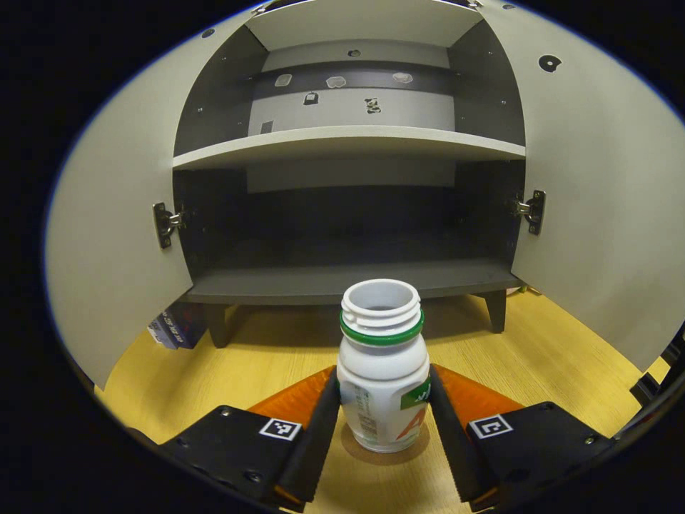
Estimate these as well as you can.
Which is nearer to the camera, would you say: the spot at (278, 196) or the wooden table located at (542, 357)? Closer: the wooden table located at (542, 357)
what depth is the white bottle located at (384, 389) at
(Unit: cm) Maybe 9.4 cm.
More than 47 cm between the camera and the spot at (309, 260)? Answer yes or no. no
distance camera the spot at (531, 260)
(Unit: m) It's 0.211 m away.
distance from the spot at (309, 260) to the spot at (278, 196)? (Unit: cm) Roughly 21.9 cm.
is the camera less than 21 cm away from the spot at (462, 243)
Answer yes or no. no
